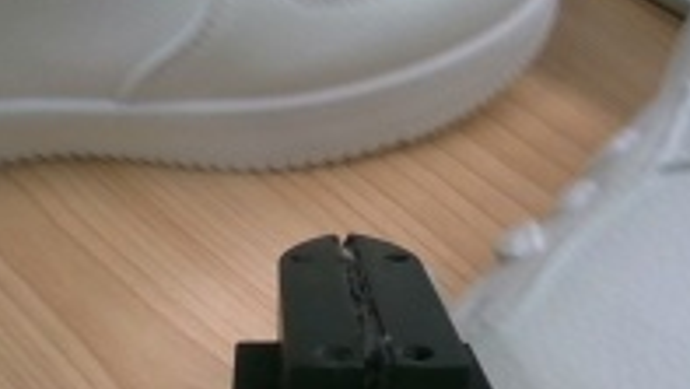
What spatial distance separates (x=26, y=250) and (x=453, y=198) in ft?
0.391

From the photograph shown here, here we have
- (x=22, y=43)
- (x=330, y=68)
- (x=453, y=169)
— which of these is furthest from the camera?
(x=453, y=169)

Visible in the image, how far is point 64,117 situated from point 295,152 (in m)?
0.062

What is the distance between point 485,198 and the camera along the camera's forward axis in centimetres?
22.1

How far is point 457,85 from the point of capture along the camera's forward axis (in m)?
0.216

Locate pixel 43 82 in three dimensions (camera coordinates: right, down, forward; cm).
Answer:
(-7.3, -2.7, 18.1)

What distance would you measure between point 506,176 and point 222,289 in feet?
0.290

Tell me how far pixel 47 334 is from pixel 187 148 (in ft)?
0.203

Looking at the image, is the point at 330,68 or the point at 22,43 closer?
the point at 22,43

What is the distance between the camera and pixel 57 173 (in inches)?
8.41

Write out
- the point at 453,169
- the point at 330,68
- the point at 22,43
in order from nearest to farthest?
the point at 22,43
the point at 330,68
the point at 453,169

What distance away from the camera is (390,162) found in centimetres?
22.5

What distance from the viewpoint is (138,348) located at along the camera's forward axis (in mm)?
186

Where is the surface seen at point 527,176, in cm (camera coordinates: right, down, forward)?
(5.2, -0.5, 22.7)

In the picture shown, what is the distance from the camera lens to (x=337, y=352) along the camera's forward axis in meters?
0.082

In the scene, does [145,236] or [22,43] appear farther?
[145,236]

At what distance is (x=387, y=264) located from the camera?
0.107m

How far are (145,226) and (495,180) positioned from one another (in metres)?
0.100

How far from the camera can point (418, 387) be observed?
0.254 feet

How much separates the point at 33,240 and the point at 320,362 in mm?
148

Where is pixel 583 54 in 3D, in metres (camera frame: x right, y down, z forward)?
(0.076, -0.044, 0.257)

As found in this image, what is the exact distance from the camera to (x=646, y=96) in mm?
248
